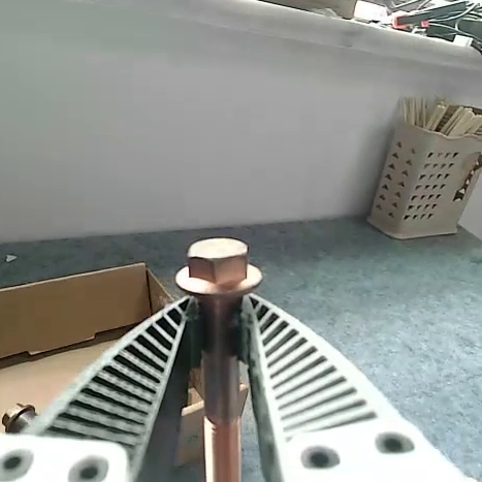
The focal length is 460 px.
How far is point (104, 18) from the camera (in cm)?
42.8
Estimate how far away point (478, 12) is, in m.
0.673
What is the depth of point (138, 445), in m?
0.080
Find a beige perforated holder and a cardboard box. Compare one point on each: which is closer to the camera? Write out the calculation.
Beige perforated holder: at (431, 169), depth ~ 63.6 cm
Cardboard box: at (17, 343), depth ~ 34.0 cm
Depths: 34.0 < 63.6
Closer: cardboard box
